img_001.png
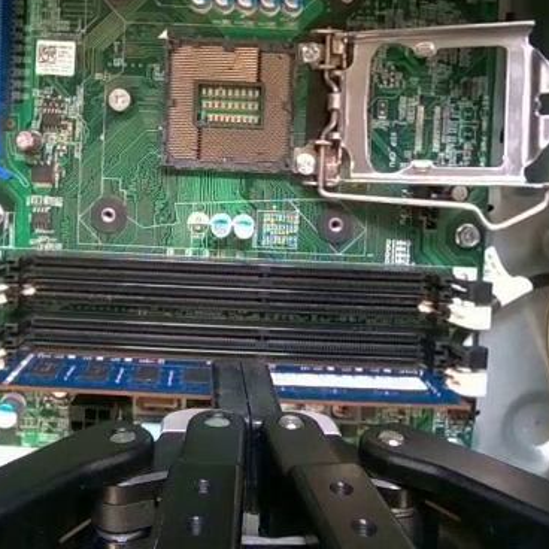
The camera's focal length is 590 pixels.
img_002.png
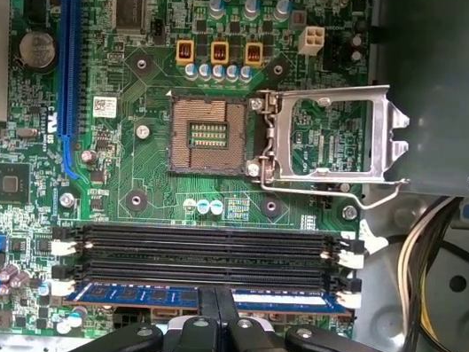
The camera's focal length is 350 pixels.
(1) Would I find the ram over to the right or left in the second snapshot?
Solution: left
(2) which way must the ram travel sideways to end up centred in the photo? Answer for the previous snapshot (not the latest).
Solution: right
